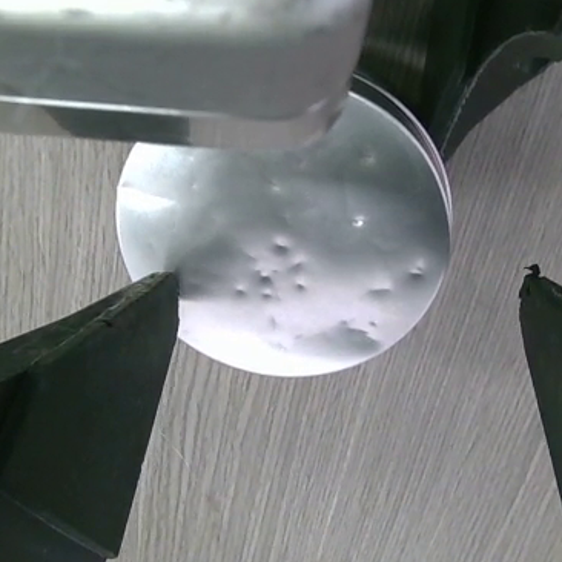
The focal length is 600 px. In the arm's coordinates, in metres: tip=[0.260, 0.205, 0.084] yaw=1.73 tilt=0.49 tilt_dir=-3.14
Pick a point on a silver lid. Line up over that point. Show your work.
Silver lid: pixel (307, 252)
Going straight down, the gripper lands at: (343, 289)
Error right in the picture ≈ -0.008 m
Error up in the picture ≈ 0.010 m
Picture right, in the arm's axes = (cos(yaw), sin(yaw)) = (cos(1.73), sin(1.73)) = (-0.159, 0.987)
Picture up, in the arm's axes = (-sin(yaw), cos(yaw)) = (-0.987, -0.159)
Move = error right * picture right + error up * picture up = -0.008 * (-0.159, 0.987) + 0.010 * (-0.987, -0.159) = (-0.009, -0.009) m
New position = tip + move = (0.260, 0.205) + (-0.009, -0.009) = (0.251, 0.196) m
Length of the move = sqrt((-0.009)^2 + (-0.009)^2) = 0.013 m
Lined up to begin with (within 0.02 m)? 0.013 < 0.02, so yes
